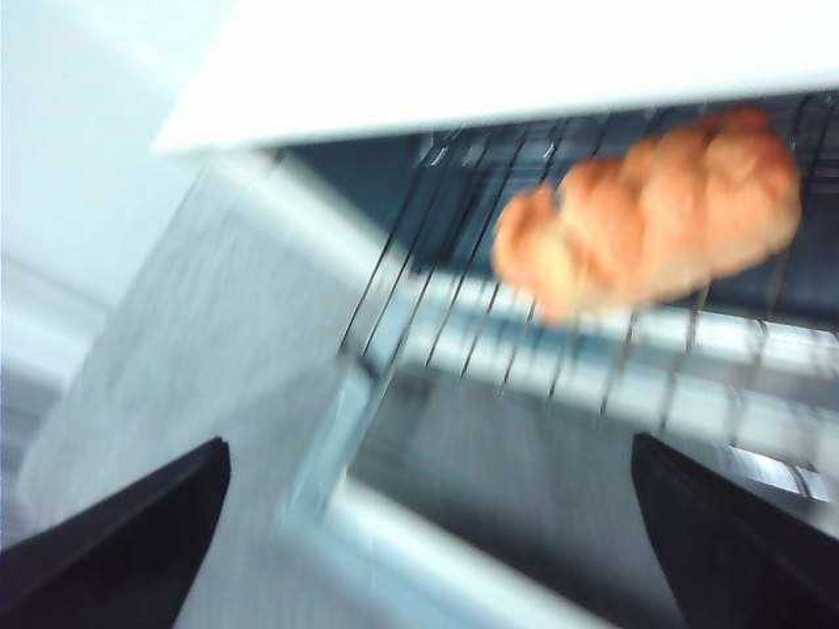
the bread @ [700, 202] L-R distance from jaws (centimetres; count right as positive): 8.7
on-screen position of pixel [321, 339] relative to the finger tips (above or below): above
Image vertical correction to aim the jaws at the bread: up
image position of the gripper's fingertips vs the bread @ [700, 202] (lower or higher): lower
